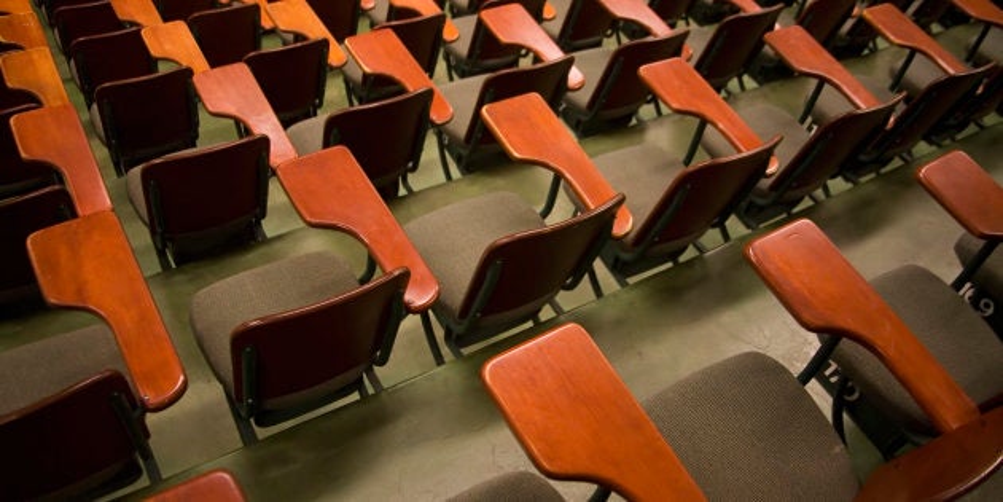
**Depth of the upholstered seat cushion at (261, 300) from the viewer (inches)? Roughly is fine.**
83 in

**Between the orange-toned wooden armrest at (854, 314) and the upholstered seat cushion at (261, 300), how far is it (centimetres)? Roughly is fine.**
124 cm

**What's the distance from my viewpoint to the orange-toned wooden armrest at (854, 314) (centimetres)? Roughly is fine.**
194 cm

